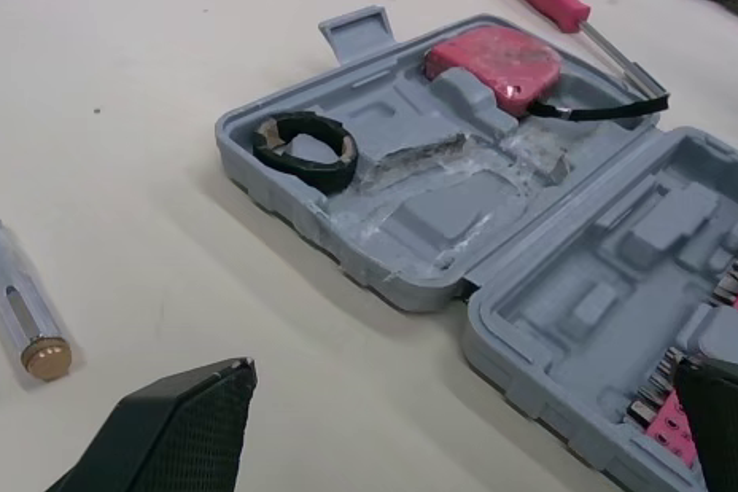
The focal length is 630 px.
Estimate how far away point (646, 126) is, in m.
0.312
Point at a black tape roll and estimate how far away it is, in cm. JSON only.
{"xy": [331, 177], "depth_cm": 24.9}
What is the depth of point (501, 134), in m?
0.299
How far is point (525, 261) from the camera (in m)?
0.231
